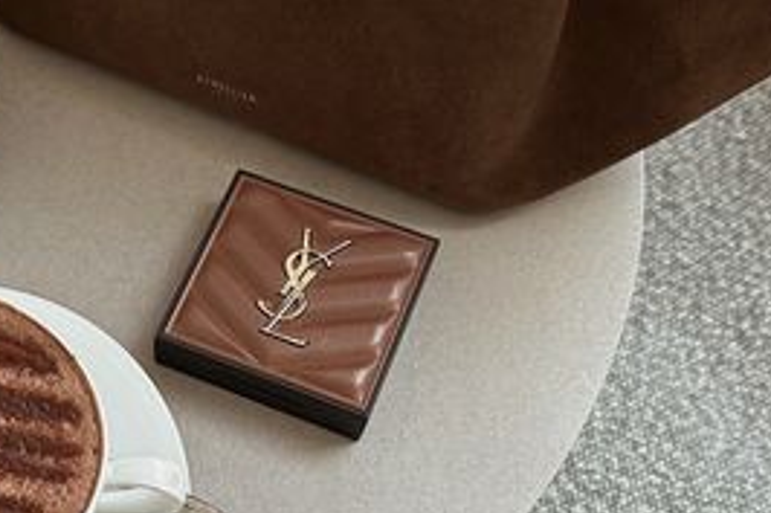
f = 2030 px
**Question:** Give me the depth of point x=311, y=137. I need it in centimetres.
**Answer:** 68.5

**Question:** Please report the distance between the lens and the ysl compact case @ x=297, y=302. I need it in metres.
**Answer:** 0.640

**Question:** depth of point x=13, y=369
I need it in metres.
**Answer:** 0.594

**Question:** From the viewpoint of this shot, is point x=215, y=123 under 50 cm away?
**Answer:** no

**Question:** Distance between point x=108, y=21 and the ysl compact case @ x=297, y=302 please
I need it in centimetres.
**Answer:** 12.3

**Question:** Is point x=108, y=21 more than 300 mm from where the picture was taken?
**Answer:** yes

